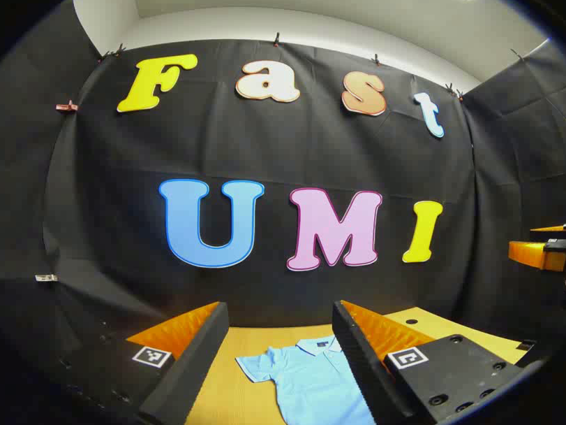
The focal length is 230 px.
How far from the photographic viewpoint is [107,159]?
0.620 meters

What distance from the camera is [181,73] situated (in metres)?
0.650

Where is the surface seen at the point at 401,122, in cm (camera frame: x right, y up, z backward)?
(51.6, 43.6, -79.6)

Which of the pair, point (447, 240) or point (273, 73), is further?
point (447, 240)

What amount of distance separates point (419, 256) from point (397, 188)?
37.0cm

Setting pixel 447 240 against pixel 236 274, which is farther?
pixel 447 240

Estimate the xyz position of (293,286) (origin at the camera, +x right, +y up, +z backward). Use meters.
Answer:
(0.038, -0.303, -0.768)

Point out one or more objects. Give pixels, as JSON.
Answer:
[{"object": "tan desk", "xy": [228, 409]}, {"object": "light blue polo shirt", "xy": [319, 388]}]

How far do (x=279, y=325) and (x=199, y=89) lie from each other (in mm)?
1080

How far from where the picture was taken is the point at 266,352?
2.046 feet

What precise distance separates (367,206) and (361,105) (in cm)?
46.1

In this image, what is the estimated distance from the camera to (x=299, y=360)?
57.6 cm

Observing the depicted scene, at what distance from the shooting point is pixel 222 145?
2.230 feet

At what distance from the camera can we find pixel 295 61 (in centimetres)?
70.9

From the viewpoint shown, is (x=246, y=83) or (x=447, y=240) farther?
(x=447, y=240)

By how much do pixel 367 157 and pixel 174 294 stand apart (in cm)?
92.4

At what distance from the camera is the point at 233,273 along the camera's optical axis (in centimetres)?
72.8

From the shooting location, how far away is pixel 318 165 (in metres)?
0.743
